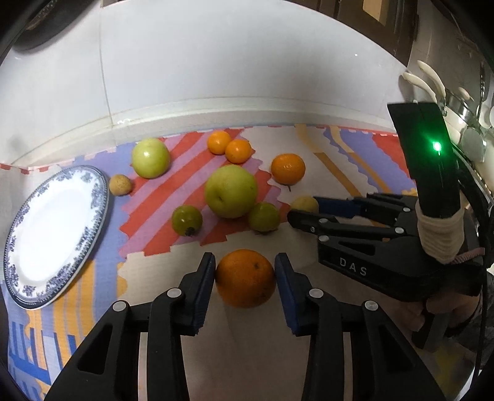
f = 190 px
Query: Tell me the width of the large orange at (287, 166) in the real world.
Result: 4.0 cm
